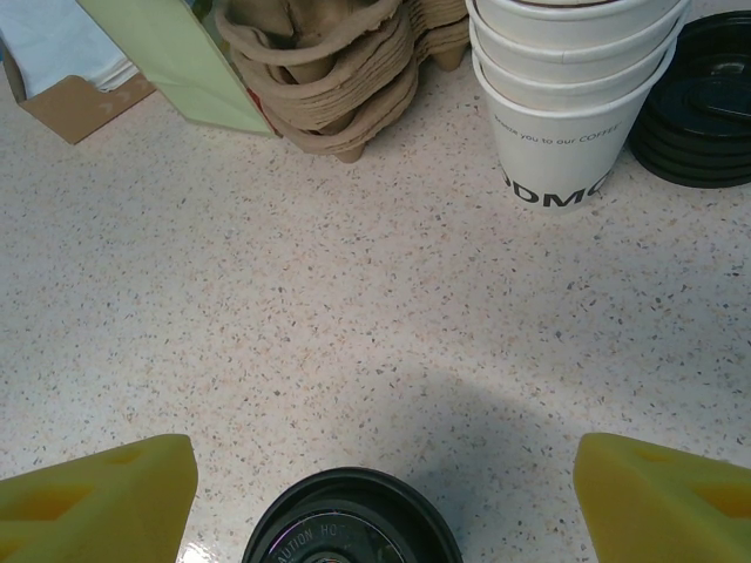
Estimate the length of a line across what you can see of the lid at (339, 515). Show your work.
True size ≈ 7.1 cm
Edge pixels: (263, 515), (439, 515)
Size in pixels = 439 − 263 = 176 px
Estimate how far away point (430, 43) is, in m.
0.314
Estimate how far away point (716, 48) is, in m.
0.263
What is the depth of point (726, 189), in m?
0.275
